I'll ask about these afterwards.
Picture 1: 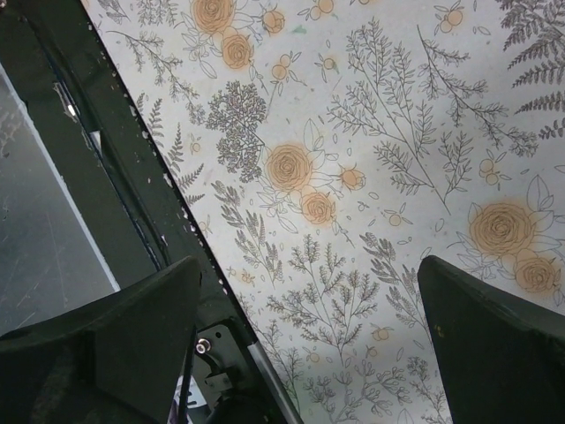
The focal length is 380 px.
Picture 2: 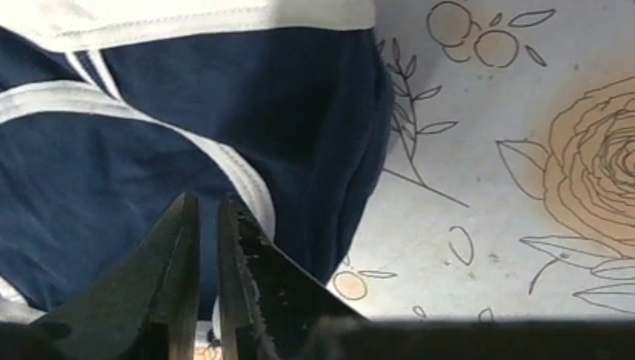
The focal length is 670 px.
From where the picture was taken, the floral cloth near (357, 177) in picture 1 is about 0.302 meters away.
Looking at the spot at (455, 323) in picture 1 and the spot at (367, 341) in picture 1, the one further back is the spot at (367, 341) in picture 1.
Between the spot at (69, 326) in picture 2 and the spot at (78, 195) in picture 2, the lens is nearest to the spot at (69, 326) in picture 2.
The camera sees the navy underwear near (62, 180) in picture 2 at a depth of 0.197 meters.
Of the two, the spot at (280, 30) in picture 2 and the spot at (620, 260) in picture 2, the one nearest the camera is the spot at (280, 30) in picture 2.
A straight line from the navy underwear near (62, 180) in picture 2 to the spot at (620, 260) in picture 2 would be 0.149 meters long.
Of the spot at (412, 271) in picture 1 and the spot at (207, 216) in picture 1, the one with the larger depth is the spot at (207, 216) in picture 1.
